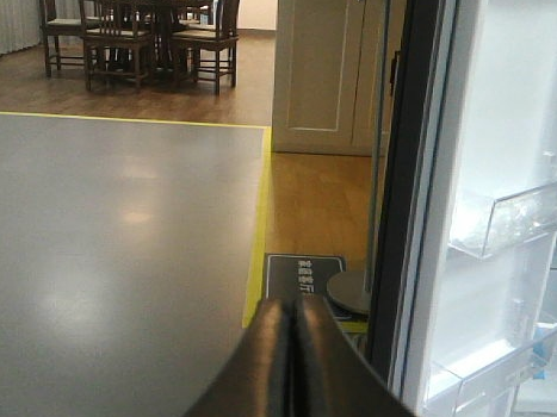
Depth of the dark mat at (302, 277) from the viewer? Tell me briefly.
2.11 metres, roughly.
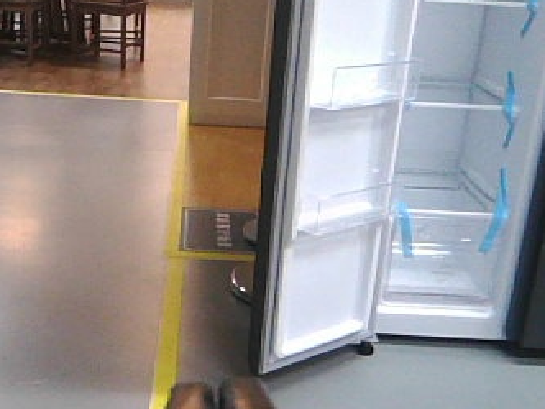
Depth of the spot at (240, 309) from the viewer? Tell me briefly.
2.24 metres, roughly.
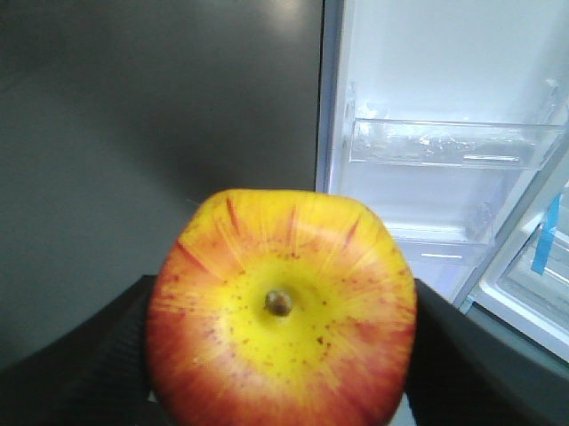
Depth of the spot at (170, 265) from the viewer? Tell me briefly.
0.10 metres, roughly.
